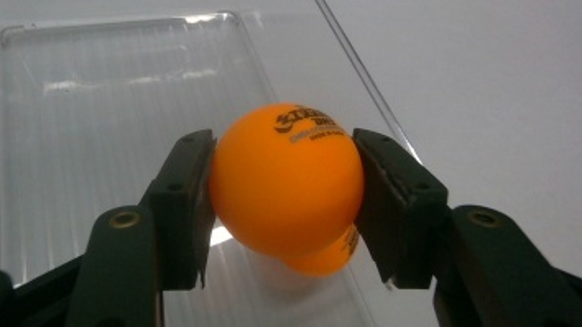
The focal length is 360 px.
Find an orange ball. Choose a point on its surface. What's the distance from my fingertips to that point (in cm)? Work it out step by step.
Where the fingertips would meet: at (278, 160), depth ≈ 11.4 cm
Orange ball: at (286, 186), depth ≈ 7.2 cm
Ahead = object depth - fingertip depth = 7.2 - 11.4 = -4.2 cm
Right of the fingertips ≈ -0.2 cm
Down from the fingertips ≈ 0.3 cm
Straight-line distance = sqrt(ahead^2 + right^2 + down^2) = sqrt((-4.2)^2 + (-0.2)^2 + 0.3^2) = 4.2 cm
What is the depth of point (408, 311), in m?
0.178
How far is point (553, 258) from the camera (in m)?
0.213
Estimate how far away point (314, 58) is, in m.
0.255
